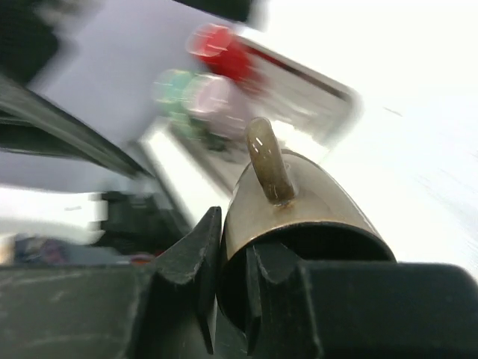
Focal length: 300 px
> where is the brown mug at pixel <287, 201> relative to the red mug at pixel <214, 44> in camera left/right, up/down, forward/back terms?
59 mm right, 253 mm down and 436 mm back
> is the red mug at pixel <214, 44> more than 200 mm across
Answer yes or no.
no
